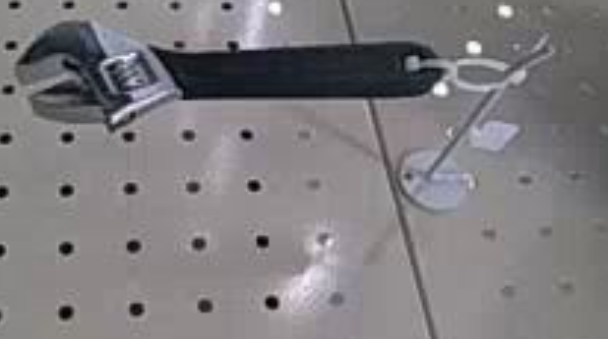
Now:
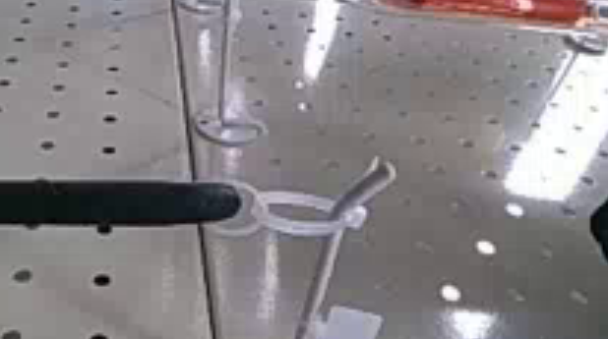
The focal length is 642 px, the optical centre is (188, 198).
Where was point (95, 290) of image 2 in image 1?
hidden
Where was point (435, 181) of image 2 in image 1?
out of view
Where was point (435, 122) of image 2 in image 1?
out of view
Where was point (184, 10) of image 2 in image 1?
out of view
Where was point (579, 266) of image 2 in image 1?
out of view
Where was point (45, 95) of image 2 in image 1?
out of view
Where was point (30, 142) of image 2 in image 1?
out of view
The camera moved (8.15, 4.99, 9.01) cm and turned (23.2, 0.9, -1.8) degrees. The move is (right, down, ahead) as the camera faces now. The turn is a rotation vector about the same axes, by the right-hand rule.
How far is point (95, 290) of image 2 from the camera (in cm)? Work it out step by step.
Same point in image 1: hidden, so can't triangulate
Depth by eye ≈ 23.4 cm
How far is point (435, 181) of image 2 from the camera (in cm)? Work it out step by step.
Same point in image 1: out of view, so can't triangulate
Depth by eye ≈ 32.2 cm
